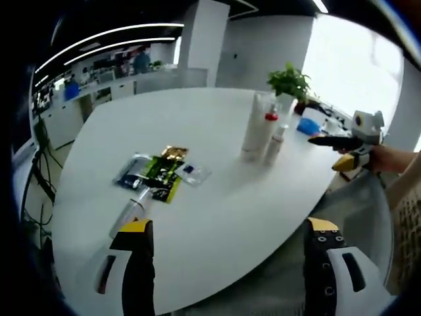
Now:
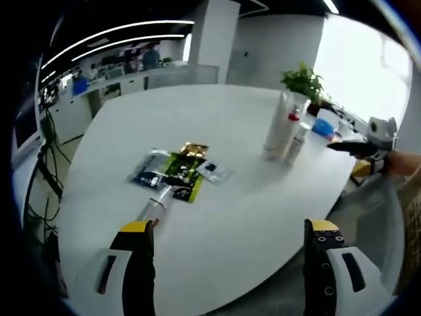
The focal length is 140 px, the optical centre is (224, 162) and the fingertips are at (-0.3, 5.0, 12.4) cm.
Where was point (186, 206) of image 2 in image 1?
[164, 206]
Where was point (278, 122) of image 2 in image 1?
[255, 123]
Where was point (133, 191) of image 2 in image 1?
[117, 193]
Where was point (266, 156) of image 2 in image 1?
[245, 157]
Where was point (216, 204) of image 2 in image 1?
[193, 204]
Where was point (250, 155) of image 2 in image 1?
[229, 156]
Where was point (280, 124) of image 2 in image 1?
[257, 124]
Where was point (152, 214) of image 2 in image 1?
[131, 214]
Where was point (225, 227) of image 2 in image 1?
[201, 226]
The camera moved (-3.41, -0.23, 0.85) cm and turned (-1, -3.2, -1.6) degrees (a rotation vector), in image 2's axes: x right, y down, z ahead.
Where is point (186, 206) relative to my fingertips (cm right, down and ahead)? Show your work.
In image 1: (164, 206)
Lens distortion: too large to triangulate
Estimated depth ≈ 23.4 cm
Right of the camera ≈ -6.7 cm
Down from the camera ≈ 7.9 cm
Offset = (right, down, depth) − fingertips = (-6.7, 7.9, 23.4) − (-0.3, 5.0, 12.4) = (-6.4, 2.9, 11.0) cm
Would the fingertips close on that exact spot? no
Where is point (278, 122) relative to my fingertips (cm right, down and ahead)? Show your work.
In image 1: (255, 123)
Lens distortion: too large to triangulate
Estimated depth ≈ 29.2 cm
Right of the camera ≈ 12.4 cm
Down from the camera ≈ -8.9 cm
Offset = (right, down, depth) − fingertips = (12.4, -8.9, 29.2) − (-0.3, 5.0, 12.4) = (12.7, -13.9, 16.8) cm
Would the fingertips close on that exact spot? no
